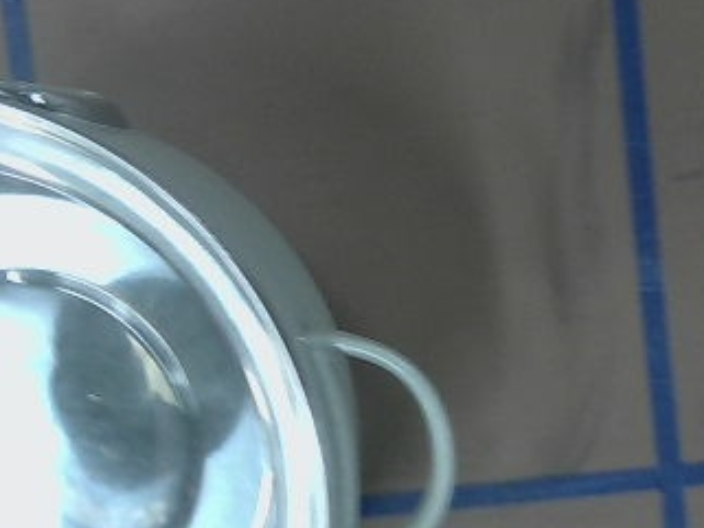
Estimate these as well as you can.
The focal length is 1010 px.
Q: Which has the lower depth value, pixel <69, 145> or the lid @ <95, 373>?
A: Pixel <69, 145>
